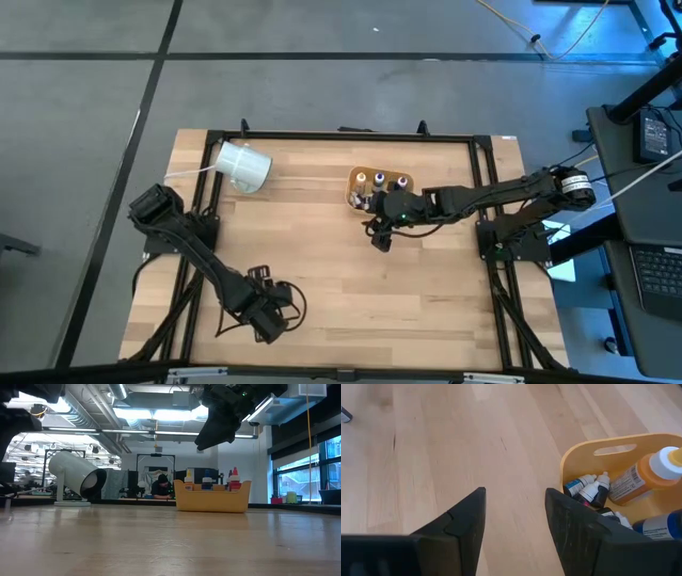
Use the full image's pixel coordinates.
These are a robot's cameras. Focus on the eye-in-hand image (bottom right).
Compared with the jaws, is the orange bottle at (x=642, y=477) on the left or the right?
My answer: right.
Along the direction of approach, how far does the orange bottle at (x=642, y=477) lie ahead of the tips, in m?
0.077 metres in the pointing direction.
